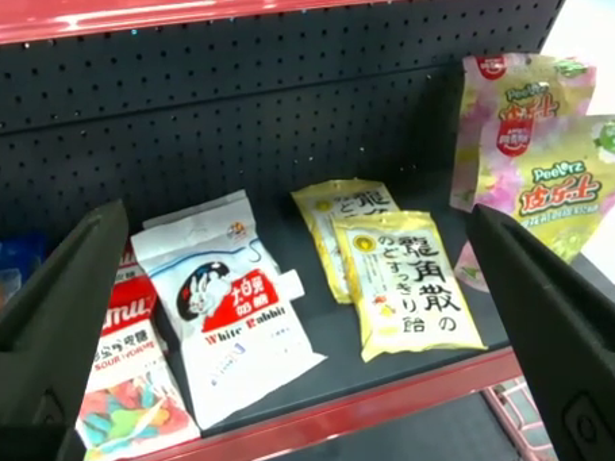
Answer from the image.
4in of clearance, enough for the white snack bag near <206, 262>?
No
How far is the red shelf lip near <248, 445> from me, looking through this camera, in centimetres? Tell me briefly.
The red shelf lip near <248, 445> has a depth from the camera of 42.0cm.
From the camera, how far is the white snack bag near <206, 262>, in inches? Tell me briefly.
The distance from the camera to the white snack bag near <206, 262> is 19.0in.
